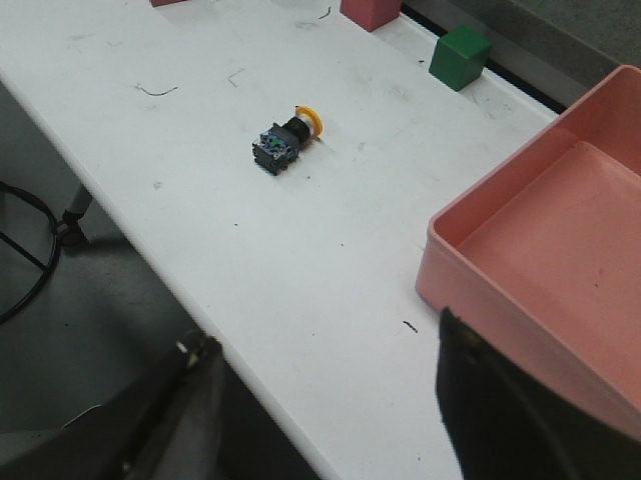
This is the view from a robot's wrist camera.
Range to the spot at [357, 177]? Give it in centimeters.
53.1 centimeters
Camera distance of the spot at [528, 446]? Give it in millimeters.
69 millimeters
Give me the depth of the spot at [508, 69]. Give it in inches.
24.5 inches
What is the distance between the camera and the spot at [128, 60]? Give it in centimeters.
60.5 centimeters
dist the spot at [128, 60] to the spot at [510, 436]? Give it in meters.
0.635 meters
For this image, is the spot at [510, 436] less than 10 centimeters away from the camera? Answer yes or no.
yes
